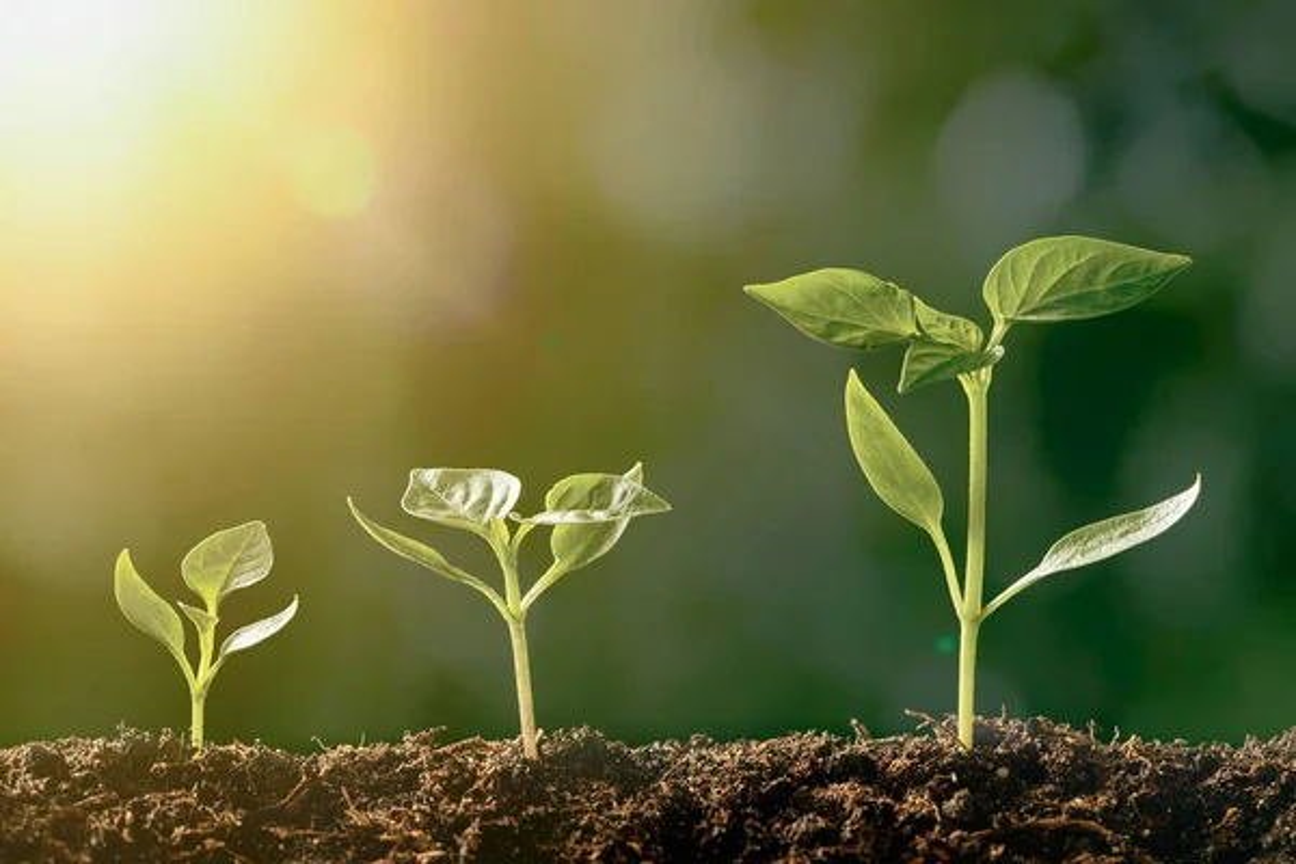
width of the sprout at <973, 368> (m):
0.085
the thin green stem at <973, 543> len (m):
0.069
object length the leaf pair at <1005, 299> (m):
0.079
